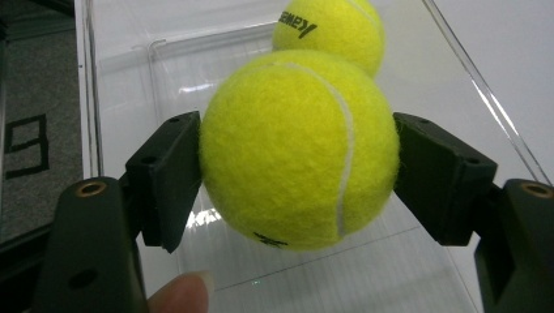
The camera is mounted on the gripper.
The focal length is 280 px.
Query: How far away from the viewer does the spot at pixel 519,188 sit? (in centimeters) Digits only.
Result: 7.1
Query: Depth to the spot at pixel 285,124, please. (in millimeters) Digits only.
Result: 81
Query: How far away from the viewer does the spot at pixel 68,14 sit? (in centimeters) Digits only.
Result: 104.0
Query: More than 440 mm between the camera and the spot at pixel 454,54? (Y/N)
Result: N
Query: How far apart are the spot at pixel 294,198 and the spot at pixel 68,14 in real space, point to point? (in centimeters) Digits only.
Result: 134.5
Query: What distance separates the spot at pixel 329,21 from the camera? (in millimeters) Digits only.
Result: 141
